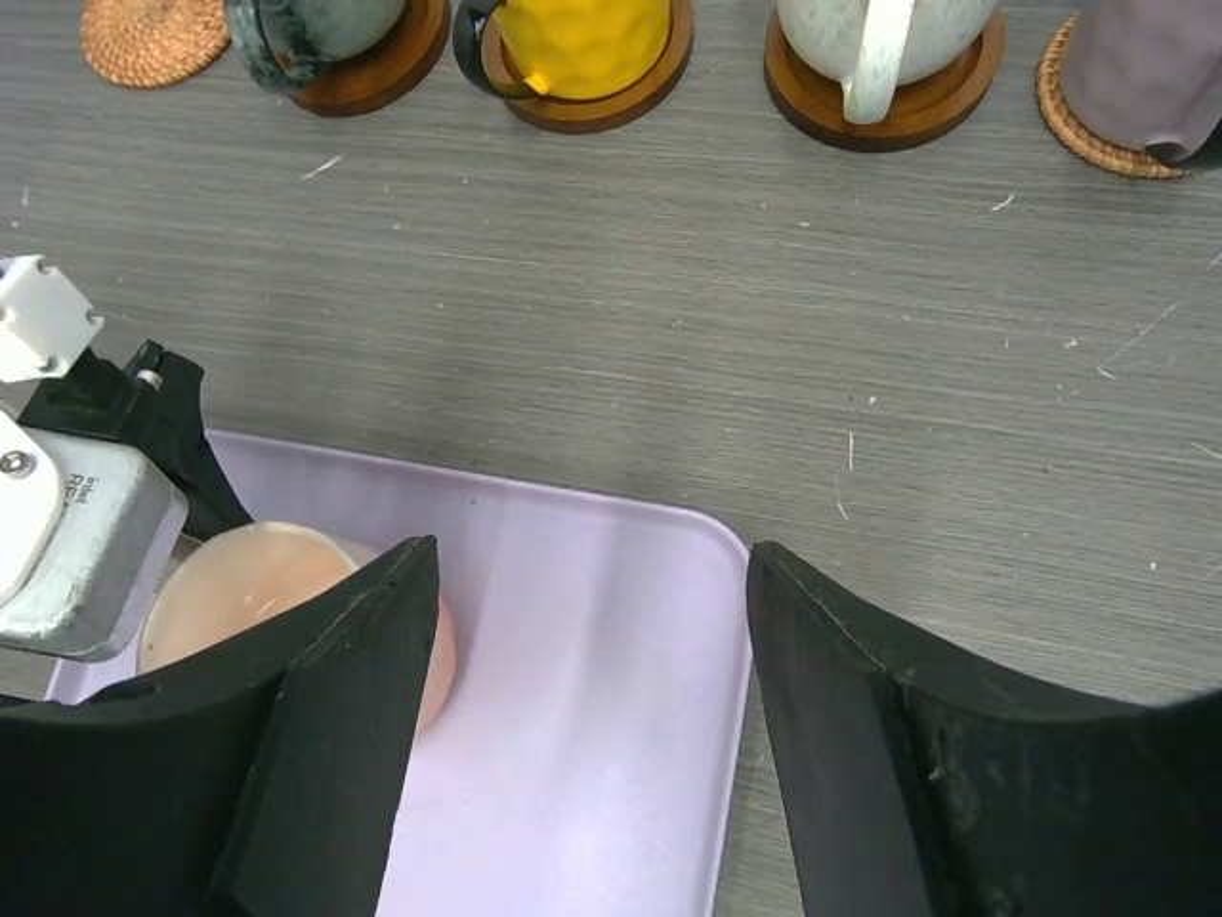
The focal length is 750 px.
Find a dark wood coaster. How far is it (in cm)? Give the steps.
Pixel: (363, 85)
Endpoints: (370, 50), (405, 93)
Span in pixels = sqrt((405 - 370)^2 + (93 - 50)^2) = 55 px
Actual span: about 3.0 cm
Depth = focal length * actual span / span in pixels = 750 * 3.0 / 55 = 40.9 cm
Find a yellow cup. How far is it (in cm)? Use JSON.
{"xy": [575, 48], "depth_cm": 33.8}
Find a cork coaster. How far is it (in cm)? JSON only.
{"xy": [142, 42], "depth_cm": 44.1}
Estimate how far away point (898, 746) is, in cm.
7.5
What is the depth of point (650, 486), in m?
0.331
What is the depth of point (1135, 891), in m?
0.048
